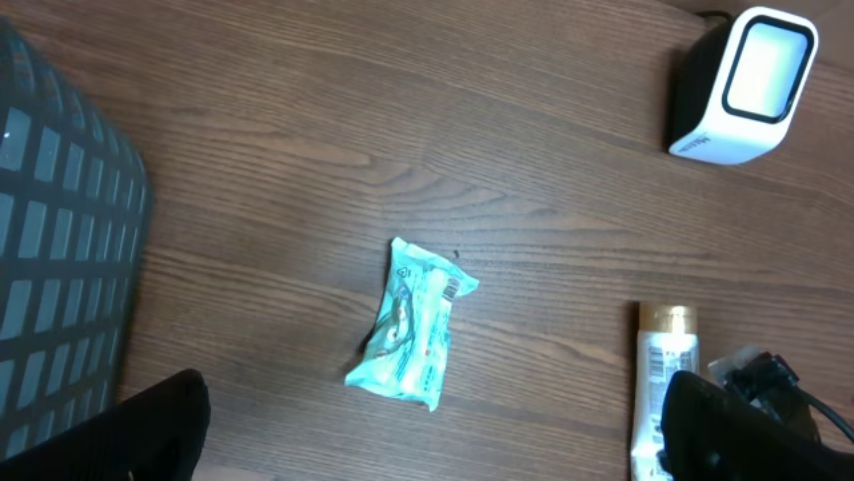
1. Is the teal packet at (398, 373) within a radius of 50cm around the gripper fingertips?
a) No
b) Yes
b) Yes
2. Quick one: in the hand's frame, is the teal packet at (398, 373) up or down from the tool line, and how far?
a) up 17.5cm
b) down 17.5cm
b) down 17.5cm
